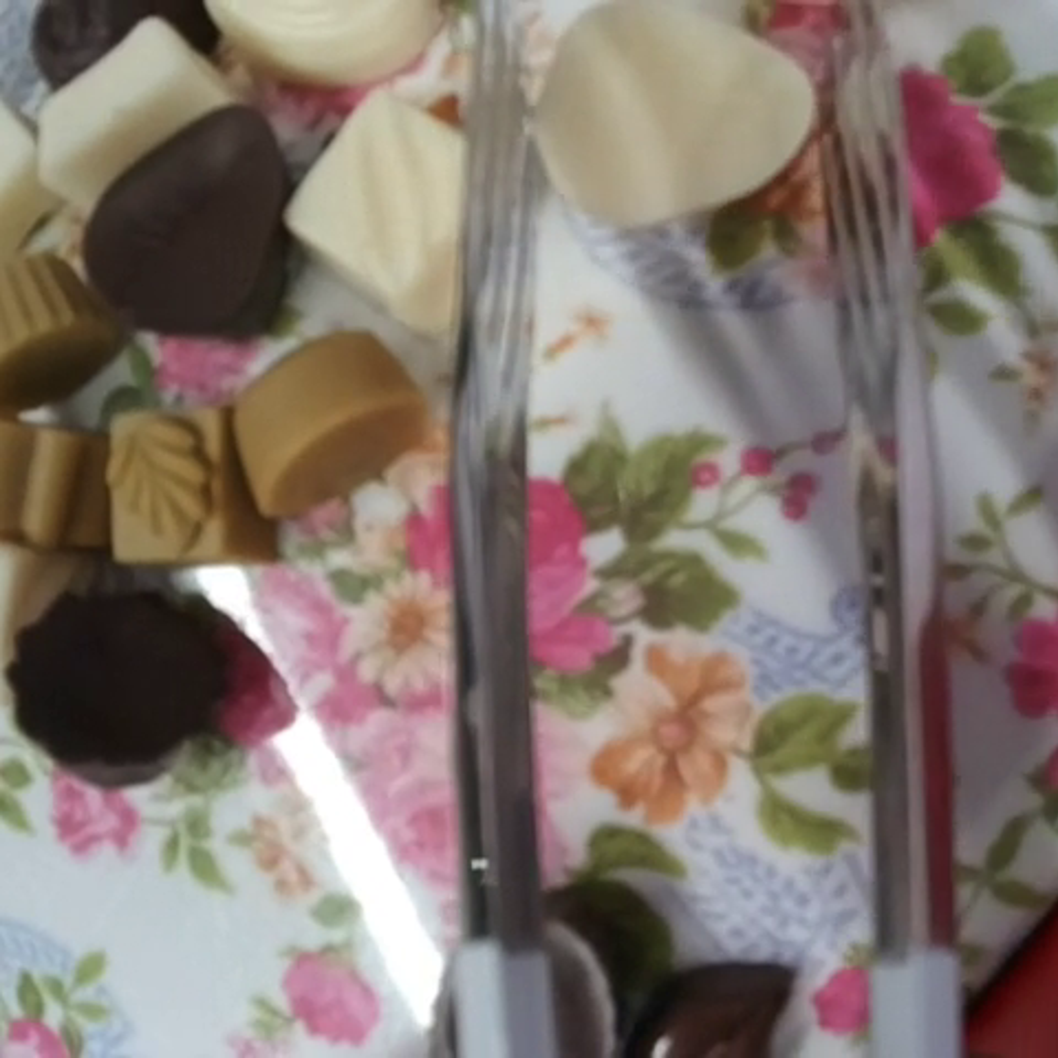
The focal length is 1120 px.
Prompt: With x increasing rightward in the image, would sorting the list [the dark heart-shaped chocolate @ (184, 241), the cream heart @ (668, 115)] by descending x leave it unchanged?
Response: No

Prompt: If the cream heart is to end up where the round cream chocolate @ (336, 408) is now, must it go right or left in the camera view?
Response: Left

Prompt: Scanning the photo from top to bottom, which of the dark heart-shaped chocolate @ (184, 241) or the round cream chocolate @ (336, 408) would you reach first?
Response: The dark heart-shaped chocolate

Prompt: To set a cup down as far from the round cream chocolate @ (336, 408) as possible, which side of the image should it go on, left or right?
Response: Right

